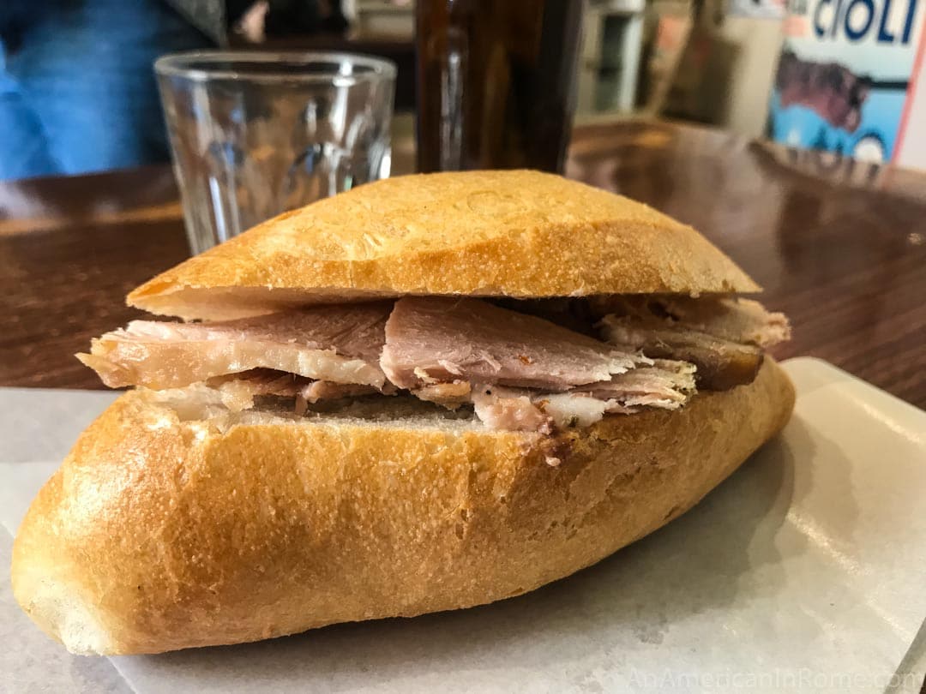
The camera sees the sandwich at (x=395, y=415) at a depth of 0.22 m.
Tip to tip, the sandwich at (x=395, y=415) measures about 0.16 m.
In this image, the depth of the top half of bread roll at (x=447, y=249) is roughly 0.21 m.
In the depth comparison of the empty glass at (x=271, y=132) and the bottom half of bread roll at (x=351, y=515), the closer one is the bottom half of bread roll.
